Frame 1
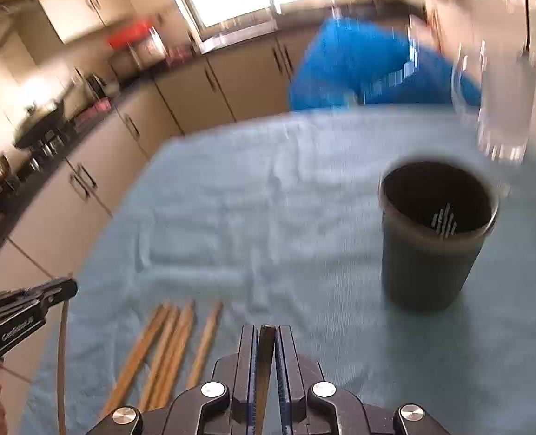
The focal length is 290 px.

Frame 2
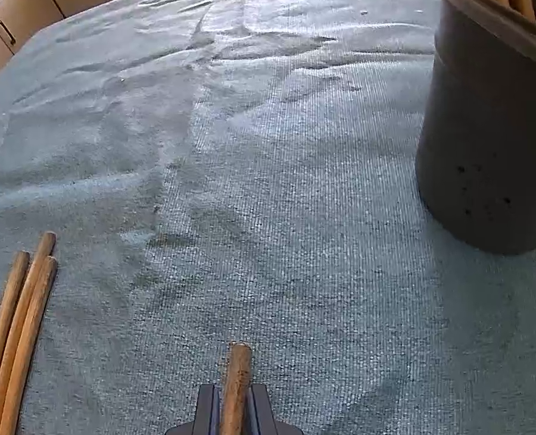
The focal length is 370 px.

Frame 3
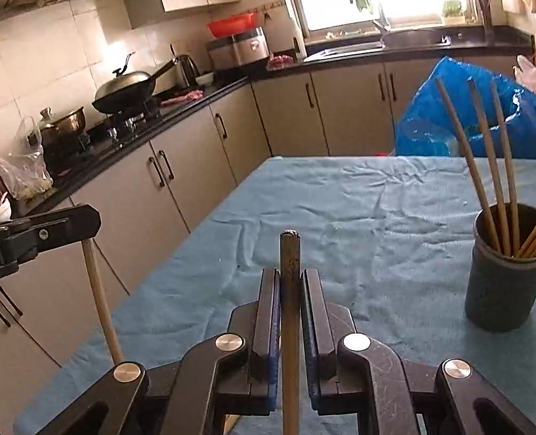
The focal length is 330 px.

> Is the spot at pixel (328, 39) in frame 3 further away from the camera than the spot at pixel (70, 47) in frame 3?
Yes
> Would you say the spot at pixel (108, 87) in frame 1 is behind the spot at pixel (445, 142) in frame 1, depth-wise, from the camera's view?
Yes
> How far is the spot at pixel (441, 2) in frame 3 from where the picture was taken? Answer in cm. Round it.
143 cm
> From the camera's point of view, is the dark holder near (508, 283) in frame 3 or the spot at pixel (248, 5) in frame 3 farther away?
The spot at pixel (248, 5) in frame 3
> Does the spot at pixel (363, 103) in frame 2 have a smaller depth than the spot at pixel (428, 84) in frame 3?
Yes
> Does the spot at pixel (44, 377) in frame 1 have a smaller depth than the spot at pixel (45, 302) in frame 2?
No
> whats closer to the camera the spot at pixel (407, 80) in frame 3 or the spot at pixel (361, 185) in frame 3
The spot at pixel (361, 185) in frame 3
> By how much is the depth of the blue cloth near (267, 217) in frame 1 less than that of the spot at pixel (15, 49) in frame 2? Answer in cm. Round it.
66 cm
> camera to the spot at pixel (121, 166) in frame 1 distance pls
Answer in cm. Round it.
121 cm
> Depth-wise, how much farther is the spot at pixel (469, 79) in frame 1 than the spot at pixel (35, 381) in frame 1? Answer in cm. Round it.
23 cm
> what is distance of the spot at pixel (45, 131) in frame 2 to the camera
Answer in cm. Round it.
24 cm
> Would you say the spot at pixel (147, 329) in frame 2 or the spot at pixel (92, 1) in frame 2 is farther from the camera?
The spot at pixel (92, 1) in frame 2
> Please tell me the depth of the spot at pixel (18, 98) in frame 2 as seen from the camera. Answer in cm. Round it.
29 cm
